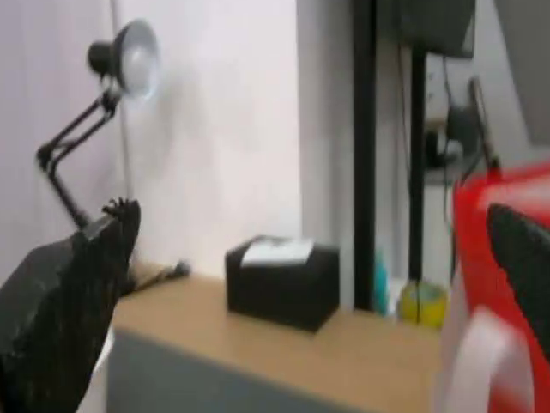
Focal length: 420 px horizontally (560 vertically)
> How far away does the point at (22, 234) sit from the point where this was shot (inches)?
48.6
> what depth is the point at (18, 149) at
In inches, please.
48.1
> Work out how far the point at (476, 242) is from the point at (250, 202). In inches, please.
29.7
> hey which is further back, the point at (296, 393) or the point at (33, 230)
point at (33, 230)
